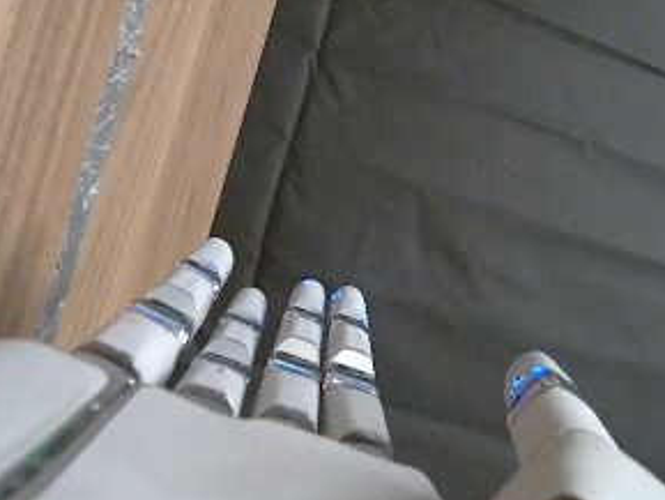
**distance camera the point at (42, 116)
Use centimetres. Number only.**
19.8

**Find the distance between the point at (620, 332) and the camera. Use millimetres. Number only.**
507

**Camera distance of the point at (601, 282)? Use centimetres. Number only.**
50.9

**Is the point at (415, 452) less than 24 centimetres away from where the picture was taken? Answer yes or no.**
No

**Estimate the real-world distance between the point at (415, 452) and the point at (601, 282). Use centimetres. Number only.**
24.9

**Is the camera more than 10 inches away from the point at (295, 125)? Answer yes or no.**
Yes

